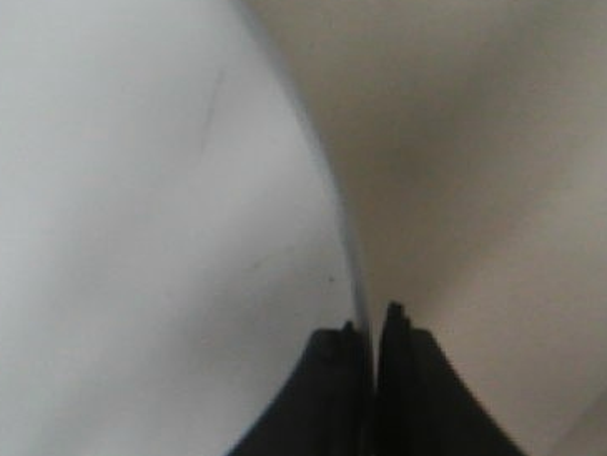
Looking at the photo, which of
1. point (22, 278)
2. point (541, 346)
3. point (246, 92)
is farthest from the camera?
point (541, 346)

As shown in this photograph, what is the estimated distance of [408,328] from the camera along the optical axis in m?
0.117

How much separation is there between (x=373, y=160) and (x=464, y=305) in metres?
0.046

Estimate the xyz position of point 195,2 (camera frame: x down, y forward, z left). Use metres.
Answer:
(-0.044, 0.160, 0.021)

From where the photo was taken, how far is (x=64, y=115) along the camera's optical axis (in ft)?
0.566

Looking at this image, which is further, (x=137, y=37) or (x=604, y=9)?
(x=604, y=9)

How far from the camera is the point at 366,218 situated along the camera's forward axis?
221mm

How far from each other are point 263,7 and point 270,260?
10.1 cm

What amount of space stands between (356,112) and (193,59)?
0.071 m

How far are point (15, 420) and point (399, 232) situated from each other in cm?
10.2

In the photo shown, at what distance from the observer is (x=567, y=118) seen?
209mm

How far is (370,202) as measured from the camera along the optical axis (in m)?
0.221

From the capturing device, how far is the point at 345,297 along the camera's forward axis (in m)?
0.159

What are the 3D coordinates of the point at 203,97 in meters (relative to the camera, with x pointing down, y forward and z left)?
(-0.026, 0.162, 0.020)

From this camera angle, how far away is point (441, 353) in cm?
10.8

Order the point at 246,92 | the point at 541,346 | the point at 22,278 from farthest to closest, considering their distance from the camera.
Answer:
the point at 541,346 → the point at 22,278 → the point at 246,92

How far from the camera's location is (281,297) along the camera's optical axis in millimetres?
156

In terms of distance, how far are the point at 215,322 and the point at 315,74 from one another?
0.090 meters

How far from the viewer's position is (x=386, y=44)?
8.72 inches

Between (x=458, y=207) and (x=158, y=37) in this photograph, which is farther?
(x=458, y=207)

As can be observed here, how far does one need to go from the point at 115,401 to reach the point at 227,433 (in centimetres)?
2.7

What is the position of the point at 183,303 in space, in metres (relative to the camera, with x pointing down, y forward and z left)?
(0.015, 0.165, 0.024)

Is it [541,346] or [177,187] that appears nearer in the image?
[177,187]
